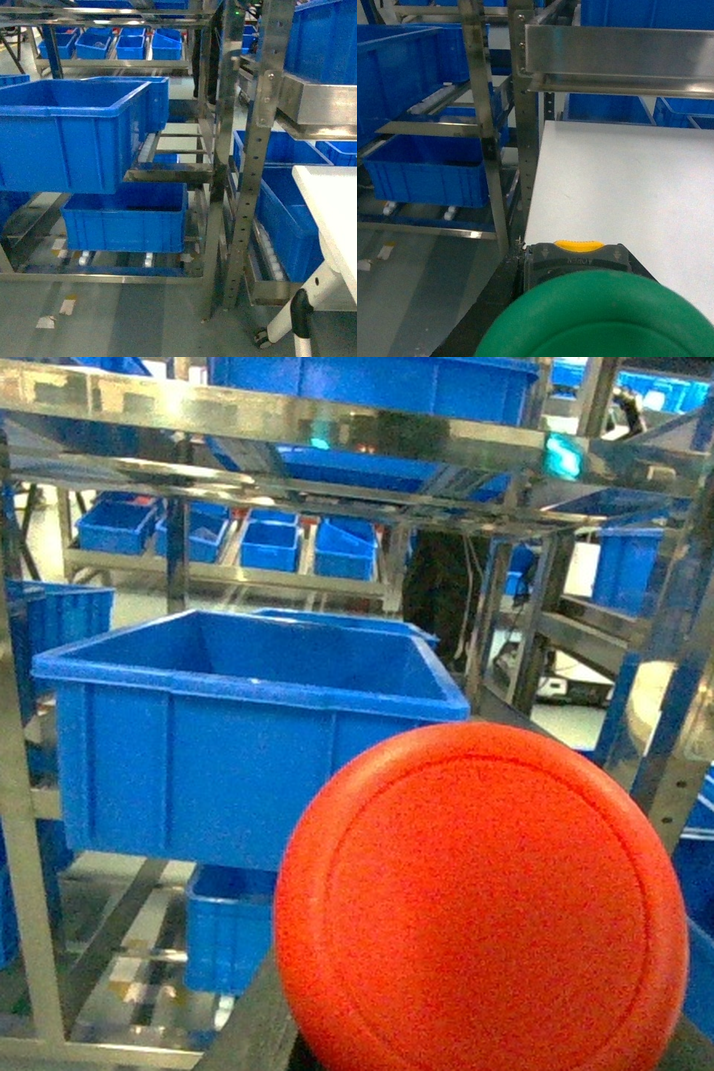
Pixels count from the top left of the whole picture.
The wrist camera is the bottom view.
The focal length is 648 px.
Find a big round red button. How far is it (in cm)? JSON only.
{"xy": [481, 927], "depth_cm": 6.3}
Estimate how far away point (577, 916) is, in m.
0.063
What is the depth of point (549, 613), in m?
1.254
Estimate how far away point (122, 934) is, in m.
1.159
